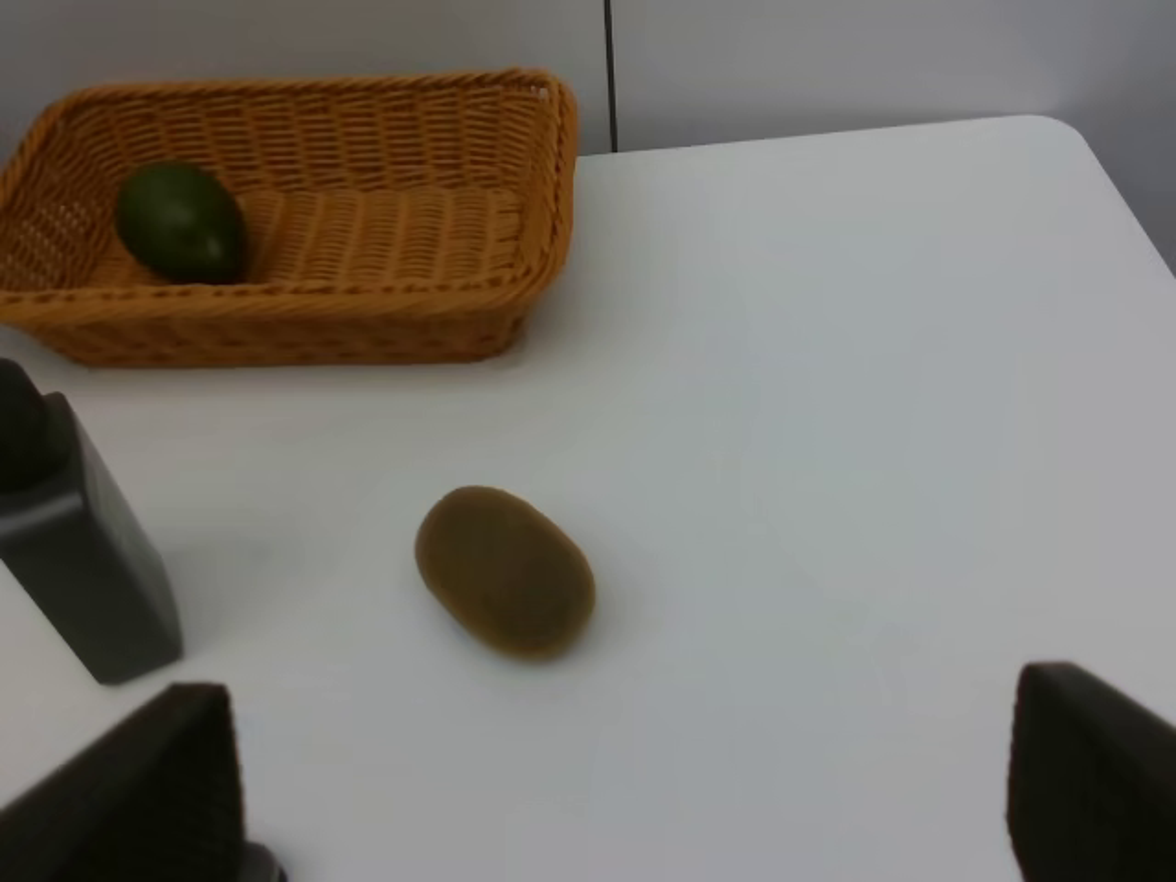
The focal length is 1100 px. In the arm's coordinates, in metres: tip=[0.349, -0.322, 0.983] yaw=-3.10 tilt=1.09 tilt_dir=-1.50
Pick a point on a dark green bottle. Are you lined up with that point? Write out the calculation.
Dark green bottle: at (83, 554)
Spot straight below the gripper: below the image
Gap right in the image ≈ -0.187 m
Gap up in the image ≈ 0.168 m
Image right, in the arm's axes = (cos(yaw), sin(yaw)) = (cos(-3.10), sin(-3.10)) = (-0.999, -0.042)
Image up, in the arm's axes = (-sin(yaw), cos(yaw)) = (0.042, -0.999)
Move = gap right × image right + gap up × image up = -0.187 × (-0.999, -0.042) + 0.168 × (0.042, -0.999) = (0.194, -0.160) m
Target = tip + move = (0.349, -0.322) + (0.194, -0.160) = (0.543, -0.482) m
Distance to move = √(0.194² + (-0.160)²) = 0.251 m
Lined up (within 0.02 m)? 0.251 ≥ 0.02, so no
